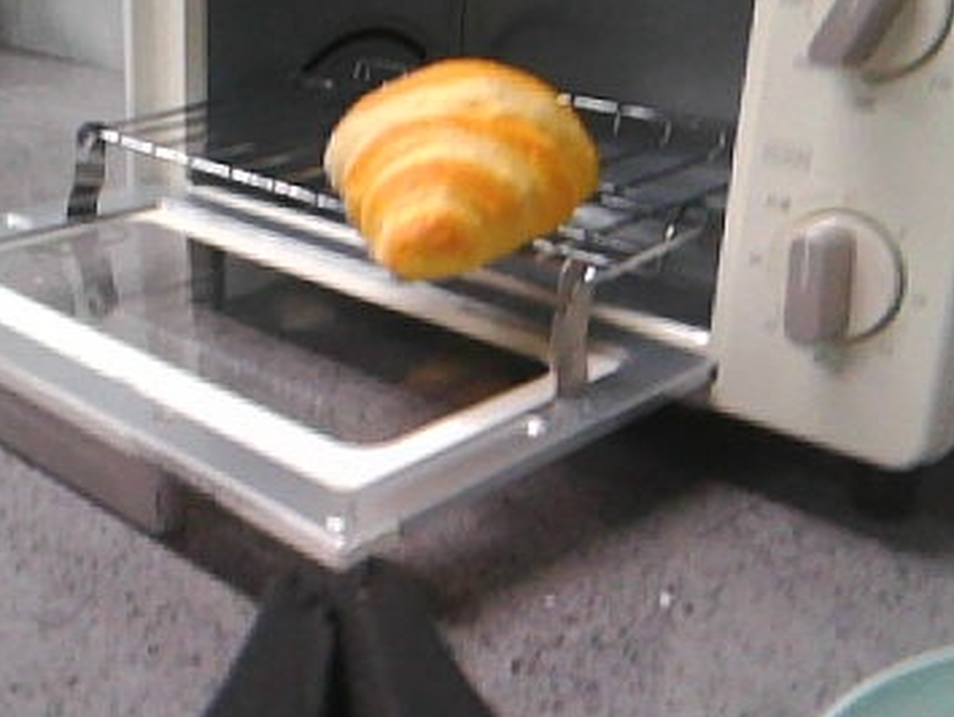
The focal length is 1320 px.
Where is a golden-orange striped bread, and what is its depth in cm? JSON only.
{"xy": [462, 160], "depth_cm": 37.2}
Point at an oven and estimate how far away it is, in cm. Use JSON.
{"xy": [863, 39], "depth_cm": 33.9}
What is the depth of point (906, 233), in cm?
35.3
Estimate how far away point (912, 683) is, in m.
0.274
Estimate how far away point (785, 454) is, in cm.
43.7
